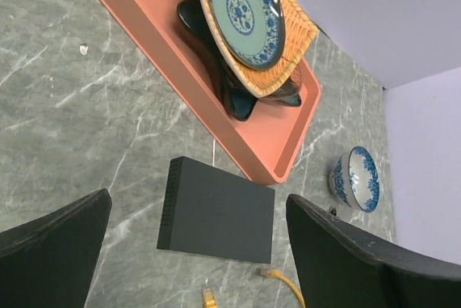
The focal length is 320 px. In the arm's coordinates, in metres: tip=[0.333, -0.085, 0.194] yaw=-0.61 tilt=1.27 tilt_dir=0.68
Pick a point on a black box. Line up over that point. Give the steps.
Black box: pixel (218, 216)
Going straight down, the gripper lands at: (68, 222)
Offset right in the picture ≈ 0.156 m
Offset up in the picture ≈ 0.018 m
Picture right, in the arm's axes = (cos(yaw), sin(yaw)) = (cos(-0.61), sin(-0.61)) = (0.820, -0.573)
Picture up, in the arm's axes = (-sin(yaw), cos(yaw)) = (0.573, 0.820)
Move = offset right × picture right + offset up × picture up = 0.156 × (0.820, -0.573) + 0.018 × (0.573, 0.820) = (0.138, -0.075) m
Goal = tip + move = (0.333, -0.085) + (0.138, -0.075) = (0.471, -0.160) m
Distance to move = √(0.138² + (-0.075)²) = 0.157 m
Lined up before moving (within 0.02 m)? 0.157 ≥ 0.02, so no
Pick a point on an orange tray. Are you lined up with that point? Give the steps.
Orange tray: pixel (153, 38)
Going straight down, the gripper lands at: (68, 222)
Offset right in the picture ≈ 0.052 m
Offset up in the picture ≈ 0.200 m
Picture right, in the arm's axes = (cos(yaw), sin(yaw)) = (cos(-0.61), sin(-0.61)) = (0.820, -0.573)
Picture up, in the arm's axes = (-sin(yaw), cos(yaw)) = (0.573, 0.820)
Move = offset right × picture right + offset up × picture up = 0.052 × (0.820, -0.573) + 0.200 × (0.573, 0.820) = (0.157, 0.134) m
Goal = tip + move = (0.333, -0.085) + (0.157, 0.134) = (0.490, 0.049) m
Distance to move = √(0.157² + 0.134²) = 0.206 m
Lined up (within 0.02 m)? 0.206 ≥ 0.02, so no
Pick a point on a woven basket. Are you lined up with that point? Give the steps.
Woven basket: pixel (295, 46)
Going straight down, the gripper lands at: (68, 222)
Offset right in the picture ≈ 0.245 m
Offset up in the picture ≈ 0.255 m
Picture right, in the arm's axes = (cos(yaw), sin(yaw)) = (cos(-0.61), sin(-0.61)) = (0.820, -0.573)
Picture up, in the arm's axes = (-sin(yaw), cos(yaw)) = (0.573, 0.820)
Move = offset right × picture right + offset up × picture up = 0.245 × (0.820, -0.573) + 0.255 × (0.573, 0.820) = (0.347, 0.069) m
Goal = tip + move = (0.333, -0.085) + (0.347, 0.069) = (0.680, -0.016) m
Distance to move = √(0.347² + 0.069²) = 0.354 m
Lined up (within 0.02 m)? 0.354 ≥ 0.02, so no
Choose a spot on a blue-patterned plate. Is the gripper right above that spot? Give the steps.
Blue-patterned plate: pixel (242, 14)
Going straight down, the gripper lands at: (68, 222)
Offset right in the picture ≈ 0.151 m
Offset up in the picture ≈ 0.263 m
Picture right, in the arm's axes = (cos(yaw), sin(yaw)) = (cos(-0.61), sin(-0.61)) = (0.820, -0.573)
Picture up, in the arm's axes = (-sin(yaw), cos(yaw)) = (0.573, 0.820)
Move = offset right × picture right + offset up × picture up = 0.151 × (0.820, -0.573) + 0.263 × (0.573, 0.820) = (0.275, 0.129) m
Goal = tip + move = (0.333, -0.085) + (0.275, 0.129) = (0.608, 0.044) m
Distance to move = √(0.275² + 0.129²) = 0.304 m
Lined up (within 0.02 m)? 0.304 ≥ 0.02, so no
